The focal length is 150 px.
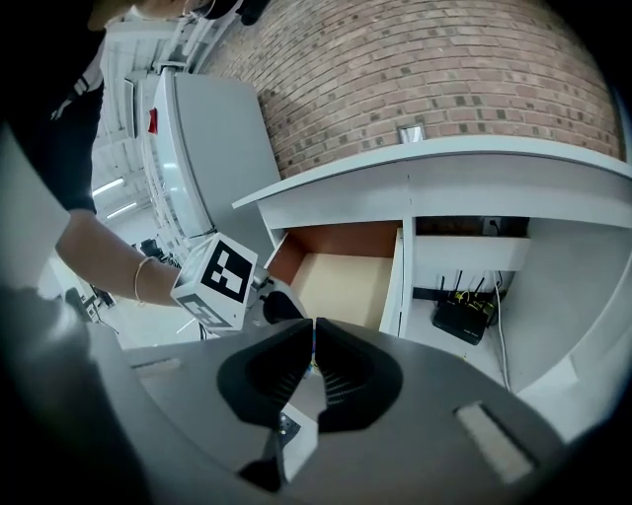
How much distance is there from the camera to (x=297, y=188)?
0.261 m

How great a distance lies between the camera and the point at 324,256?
0.423 meters

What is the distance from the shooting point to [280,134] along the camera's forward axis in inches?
31.16

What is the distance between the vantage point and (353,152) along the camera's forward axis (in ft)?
2.117

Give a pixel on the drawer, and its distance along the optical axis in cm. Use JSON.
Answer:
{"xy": [346, 277], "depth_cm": 34.7}

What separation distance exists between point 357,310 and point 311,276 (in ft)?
0.526

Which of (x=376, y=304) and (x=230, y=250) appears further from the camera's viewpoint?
(x=376, y=304)

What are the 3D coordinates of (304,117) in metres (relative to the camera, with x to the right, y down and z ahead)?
(-0.062, -0.709, 0.666)

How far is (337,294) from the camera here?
33.0 cm

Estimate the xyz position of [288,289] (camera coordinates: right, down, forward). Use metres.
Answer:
(-0.046, 0.073, 0.244)

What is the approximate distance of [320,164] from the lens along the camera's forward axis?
0.766 meters

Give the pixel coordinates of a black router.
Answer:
(462, 317)

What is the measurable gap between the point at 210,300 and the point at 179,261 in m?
1.966

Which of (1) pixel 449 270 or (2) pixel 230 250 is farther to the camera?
(1) pixel 449 270

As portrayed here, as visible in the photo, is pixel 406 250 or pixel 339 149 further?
pixel 339 149

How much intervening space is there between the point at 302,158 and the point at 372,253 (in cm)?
74.3

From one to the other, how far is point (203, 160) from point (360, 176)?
2.224 ft

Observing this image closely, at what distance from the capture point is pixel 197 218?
0.520m

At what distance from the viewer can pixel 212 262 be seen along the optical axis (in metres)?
0.125
